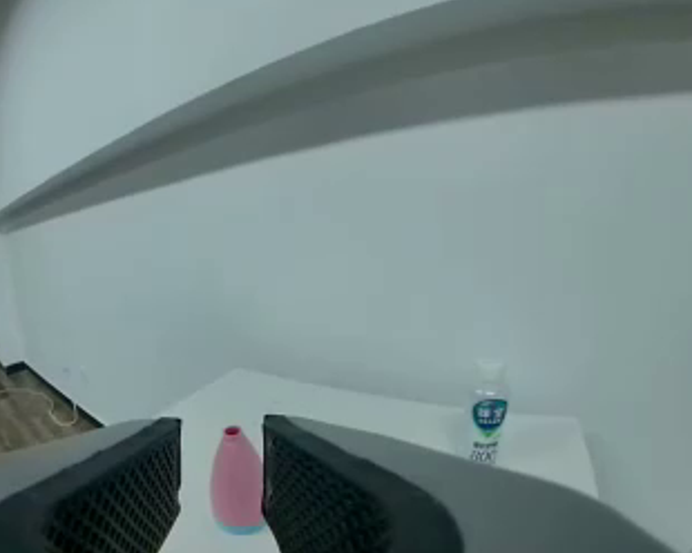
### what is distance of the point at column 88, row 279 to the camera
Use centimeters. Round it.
130

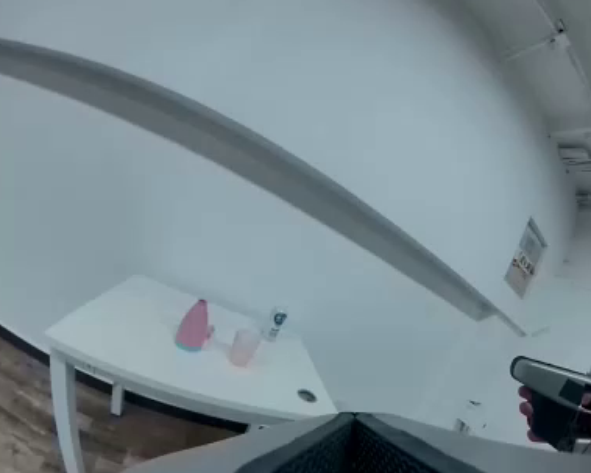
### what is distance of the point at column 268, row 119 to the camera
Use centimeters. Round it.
96

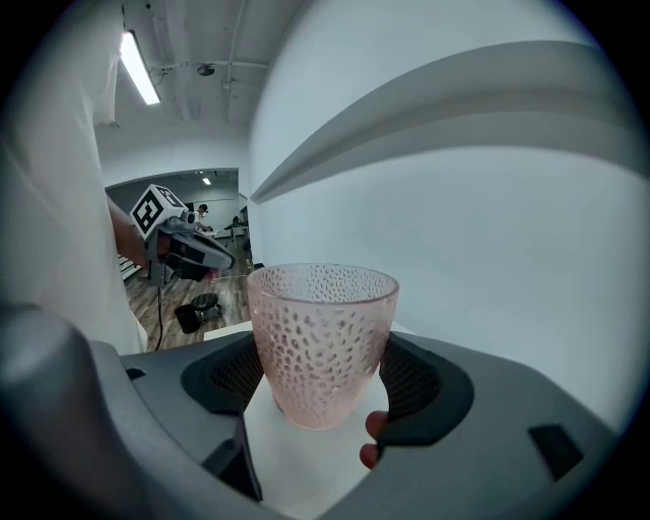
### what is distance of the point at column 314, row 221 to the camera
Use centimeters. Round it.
99

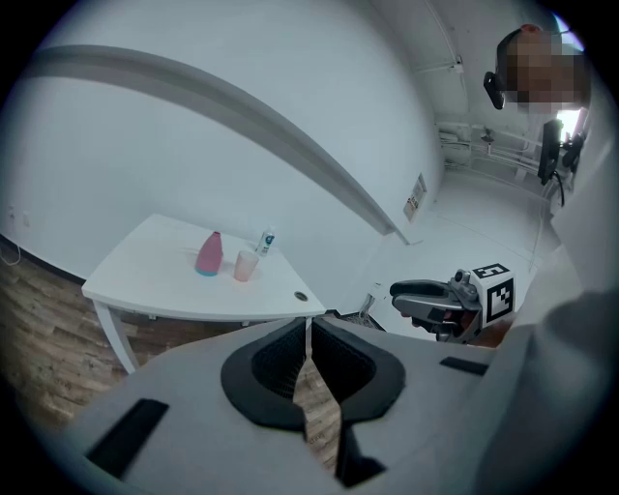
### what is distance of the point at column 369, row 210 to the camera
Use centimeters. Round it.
143

